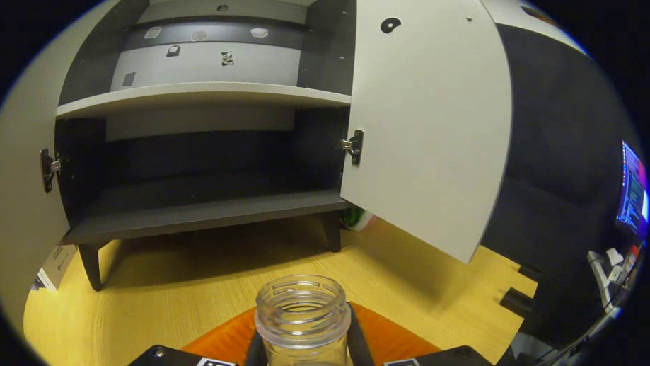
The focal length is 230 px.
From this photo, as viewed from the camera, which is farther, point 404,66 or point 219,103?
point 219,103

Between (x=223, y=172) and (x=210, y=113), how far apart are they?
0.527 feet

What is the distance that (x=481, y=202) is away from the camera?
183 millimetres

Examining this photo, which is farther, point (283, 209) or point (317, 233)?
point (317, 233)

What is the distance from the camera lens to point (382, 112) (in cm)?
29.1

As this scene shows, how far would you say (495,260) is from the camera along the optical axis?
39.8 centimetres

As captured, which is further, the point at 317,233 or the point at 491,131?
the point at 317,233

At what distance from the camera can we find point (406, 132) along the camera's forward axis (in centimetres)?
26.0

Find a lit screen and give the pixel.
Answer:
(633,197)

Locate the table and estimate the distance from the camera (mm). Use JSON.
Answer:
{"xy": [177, 299], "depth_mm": 223}

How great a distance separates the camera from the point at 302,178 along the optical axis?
1.555ft

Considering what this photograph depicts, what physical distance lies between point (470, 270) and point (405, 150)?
330 millimetres

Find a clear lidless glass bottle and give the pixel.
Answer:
[304, 349]

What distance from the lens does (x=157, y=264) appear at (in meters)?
0.283

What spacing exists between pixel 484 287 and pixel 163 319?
533 mm

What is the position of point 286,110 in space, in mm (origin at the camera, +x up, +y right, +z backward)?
(207, -92, -530)

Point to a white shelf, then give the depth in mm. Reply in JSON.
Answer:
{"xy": [198, 93], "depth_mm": 232}

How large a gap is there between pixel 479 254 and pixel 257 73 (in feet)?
2.435

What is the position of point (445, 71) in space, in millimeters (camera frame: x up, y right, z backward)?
(149, 138, -201)

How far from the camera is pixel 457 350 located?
55mm

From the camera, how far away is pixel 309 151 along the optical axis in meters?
0.483
